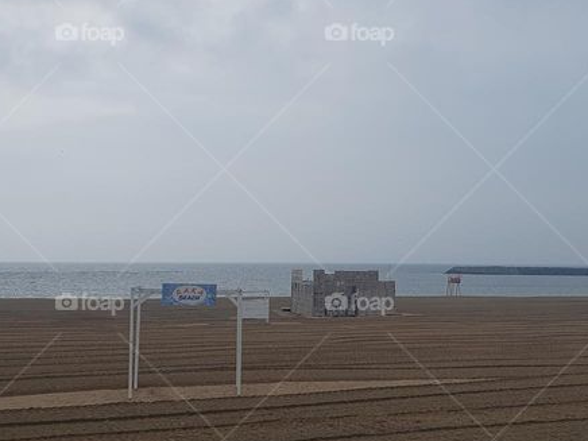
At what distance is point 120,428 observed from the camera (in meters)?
11.4

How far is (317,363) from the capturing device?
18752 mm

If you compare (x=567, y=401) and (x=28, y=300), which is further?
(x=28, y=300)

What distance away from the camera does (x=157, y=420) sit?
39.5 ft

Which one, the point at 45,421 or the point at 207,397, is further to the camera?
the point at 207,397

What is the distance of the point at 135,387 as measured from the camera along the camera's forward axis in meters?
14.7

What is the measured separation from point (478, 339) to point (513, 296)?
44.3 meters

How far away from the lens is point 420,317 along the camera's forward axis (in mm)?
35957

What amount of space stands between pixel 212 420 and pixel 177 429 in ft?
2.52

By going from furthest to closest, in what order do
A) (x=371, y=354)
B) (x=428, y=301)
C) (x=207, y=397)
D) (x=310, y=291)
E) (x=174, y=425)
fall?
(x=428, y=301), (x=310, y=291), (x=371, y=354), (x=207, y=397), (x=174, y=425)

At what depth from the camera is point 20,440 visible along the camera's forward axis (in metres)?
10.7

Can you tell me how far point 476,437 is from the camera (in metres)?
10.9

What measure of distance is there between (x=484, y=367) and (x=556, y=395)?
386 cm

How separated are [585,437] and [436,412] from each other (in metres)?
2.43

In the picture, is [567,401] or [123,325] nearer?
[567,401]

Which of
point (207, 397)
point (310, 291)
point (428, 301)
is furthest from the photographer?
point (428, 301)

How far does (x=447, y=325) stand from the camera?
30811 mm

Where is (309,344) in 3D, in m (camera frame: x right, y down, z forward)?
(0.43, 3.36, 23.12)

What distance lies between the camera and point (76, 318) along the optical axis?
3412cm

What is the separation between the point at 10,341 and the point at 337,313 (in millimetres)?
14683

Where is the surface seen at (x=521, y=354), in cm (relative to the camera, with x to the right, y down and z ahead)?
(555, 326, 2065)

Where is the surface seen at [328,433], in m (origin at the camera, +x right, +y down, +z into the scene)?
(0.45, 2.77, 11.11)

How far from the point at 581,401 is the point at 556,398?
42 centimetres
